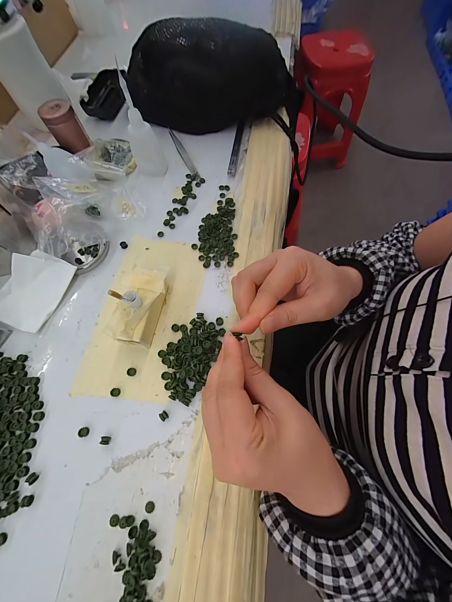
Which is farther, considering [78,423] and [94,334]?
[94,334]

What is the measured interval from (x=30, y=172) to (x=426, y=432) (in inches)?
20.18

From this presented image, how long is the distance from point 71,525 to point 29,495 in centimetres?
4.6

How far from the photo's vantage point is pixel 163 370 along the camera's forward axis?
9.50 inches

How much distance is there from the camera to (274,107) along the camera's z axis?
0.398 metres

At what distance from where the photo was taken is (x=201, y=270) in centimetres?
28.8

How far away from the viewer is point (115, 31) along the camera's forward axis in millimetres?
582

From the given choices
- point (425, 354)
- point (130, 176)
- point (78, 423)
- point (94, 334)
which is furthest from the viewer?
point (130, 176)

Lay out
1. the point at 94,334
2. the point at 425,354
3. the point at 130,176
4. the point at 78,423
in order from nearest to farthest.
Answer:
1. the point at 425,354
2. the point at 78,423
3. the point at 94,334
4. the point at 130,176

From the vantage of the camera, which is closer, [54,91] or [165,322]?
[165,322]

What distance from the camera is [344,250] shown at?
0.262 meters

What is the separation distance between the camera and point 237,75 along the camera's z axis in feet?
1.112

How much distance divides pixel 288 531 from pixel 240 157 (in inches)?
17.23

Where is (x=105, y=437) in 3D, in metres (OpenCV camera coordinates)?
(-0.115, 0.130, 0.219)

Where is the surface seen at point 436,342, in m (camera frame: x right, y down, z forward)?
(0.165, 0.032, 0.181)

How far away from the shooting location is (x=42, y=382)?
0.806 ft

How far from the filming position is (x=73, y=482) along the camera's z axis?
213 millimetres

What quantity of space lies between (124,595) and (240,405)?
19.2 cm

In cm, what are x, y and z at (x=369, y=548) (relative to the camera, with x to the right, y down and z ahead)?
(9.0, 15.5, 14.4)

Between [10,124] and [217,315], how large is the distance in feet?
1.693

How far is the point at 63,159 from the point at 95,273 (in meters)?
0.176

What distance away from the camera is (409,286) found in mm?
230

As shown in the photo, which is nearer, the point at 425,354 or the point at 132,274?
the point at 425,354
